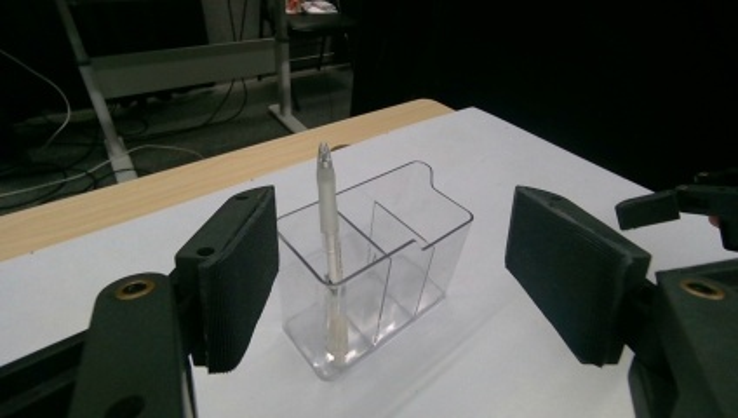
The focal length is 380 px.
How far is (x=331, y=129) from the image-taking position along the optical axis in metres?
0.56

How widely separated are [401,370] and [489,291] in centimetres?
11.0

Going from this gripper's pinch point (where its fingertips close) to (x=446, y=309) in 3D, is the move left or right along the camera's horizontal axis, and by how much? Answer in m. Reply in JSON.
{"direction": "right", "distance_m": 0.053}

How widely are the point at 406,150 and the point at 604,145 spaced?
59.4 cm

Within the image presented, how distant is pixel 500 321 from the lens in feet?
1.00

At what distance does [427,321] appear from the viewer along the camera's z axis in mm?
298

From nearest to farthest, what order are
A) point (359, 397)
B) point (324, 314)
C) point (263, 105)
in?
point (324, 314), point (359, 397), point (263, 105)

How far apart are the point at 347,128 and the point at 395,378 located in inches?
15.75

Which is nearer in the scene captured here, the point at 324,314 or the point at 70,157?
the point at 324,314

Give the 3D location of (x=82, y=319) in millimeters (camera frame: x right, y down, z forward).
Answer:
(-209, 80, 273)

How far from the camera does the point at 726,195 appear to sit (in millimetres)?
252

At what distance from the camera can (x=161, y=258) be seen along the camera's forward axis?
323mm

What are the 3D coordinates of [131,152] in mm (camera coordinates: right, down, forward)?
(-995, -238, 1568)

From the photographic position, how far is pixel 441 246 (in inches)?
9.91

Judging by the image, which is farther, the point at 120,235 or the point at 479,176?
the point at 479,176

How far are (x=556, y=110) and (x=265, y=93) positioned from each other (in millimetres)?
1635

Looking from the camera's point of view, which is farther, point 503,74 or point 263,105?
point 263,105

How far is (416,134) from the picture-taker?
0.53 meters

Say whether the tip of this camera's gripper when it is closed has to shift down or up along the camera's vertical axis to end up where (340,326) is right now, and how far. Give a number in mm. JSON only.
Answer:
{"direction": "down", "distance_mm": 66}

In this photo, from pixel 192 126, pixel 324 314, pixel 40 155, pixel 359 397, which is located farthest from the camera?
pixel 192 126

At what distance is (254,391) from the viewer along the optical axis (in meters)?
0.24

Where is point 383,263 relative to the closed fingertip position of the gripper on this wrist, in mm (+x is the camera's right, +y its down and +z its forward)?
(-2, 28, 99)

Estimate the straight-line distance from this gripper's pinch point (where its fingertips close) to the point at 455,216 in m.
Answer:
0.17

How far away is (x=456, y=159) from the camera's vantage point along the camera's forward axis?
1.607 ft

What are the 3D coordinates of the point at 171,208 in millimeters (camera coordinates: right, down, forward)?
(-197, -1, 374)

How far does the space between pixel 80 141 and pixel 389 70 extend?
1.33 m
